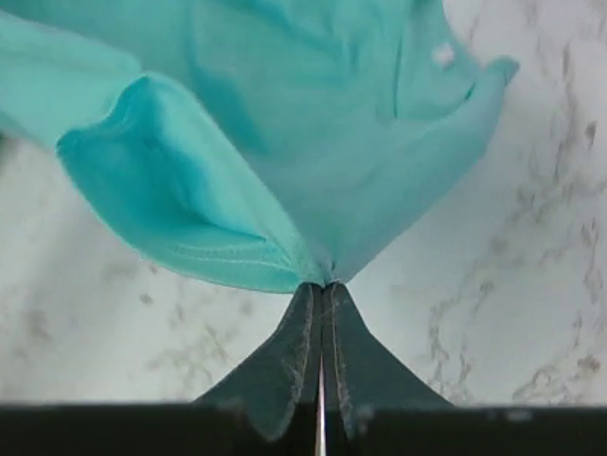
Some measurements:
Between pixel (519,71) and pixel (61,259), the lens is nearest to pixel (519,71).
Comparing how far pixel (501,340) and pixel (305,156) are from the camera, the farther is pixel (305,156).
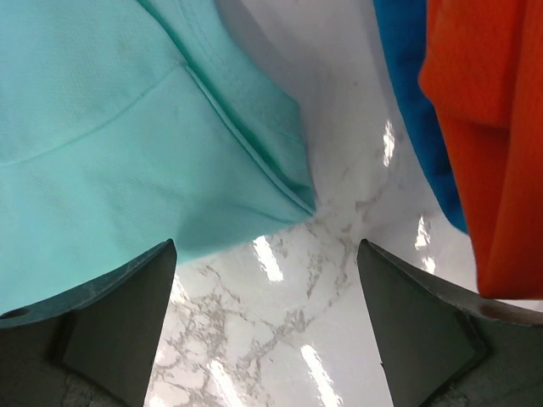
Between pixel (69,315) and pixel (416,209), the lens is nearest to pixel (69,315).
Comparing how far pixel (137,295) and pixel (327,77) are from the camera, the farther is pixel (327,77).
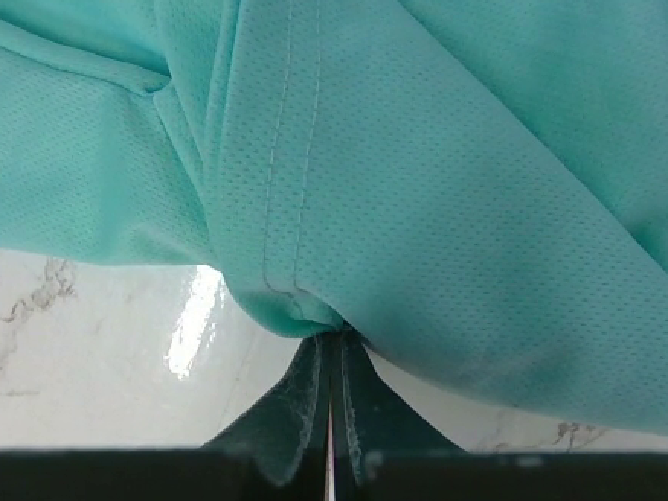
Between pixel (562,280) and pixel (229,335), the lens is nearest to pixel (562,280).
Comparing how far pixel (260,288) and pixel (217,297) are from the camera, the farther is pixel (217,297).
